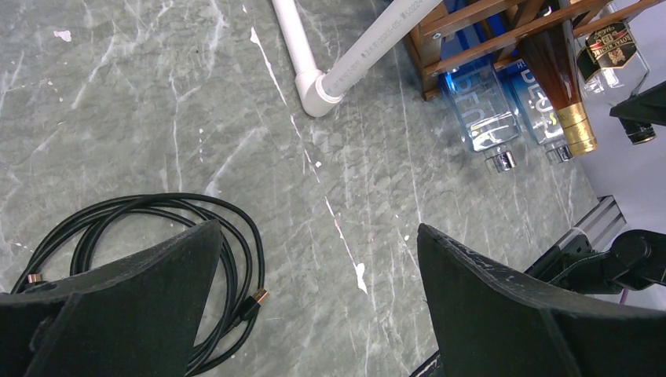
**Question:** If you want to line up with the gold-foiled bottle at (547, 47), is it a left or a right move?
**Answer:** right

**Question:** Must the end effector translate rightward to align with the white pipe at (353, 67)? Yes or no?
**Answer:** Yes

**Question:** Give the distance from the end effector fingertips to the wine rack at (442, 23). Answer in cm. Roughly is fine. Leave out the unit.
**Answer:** 23

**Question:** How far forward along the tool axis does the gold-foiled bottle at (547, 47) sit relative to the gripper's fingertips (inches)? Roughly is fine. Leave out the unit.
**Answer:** 13

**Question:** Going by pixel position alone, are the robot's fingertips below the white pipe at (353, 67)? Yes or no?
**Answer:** Yes

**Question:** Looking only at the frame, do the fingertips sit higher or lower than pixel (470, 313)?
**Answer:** Higher

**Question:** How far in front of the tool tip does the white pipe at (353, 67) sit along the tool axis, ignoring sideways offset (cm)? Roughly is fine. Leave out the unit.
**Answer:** 20

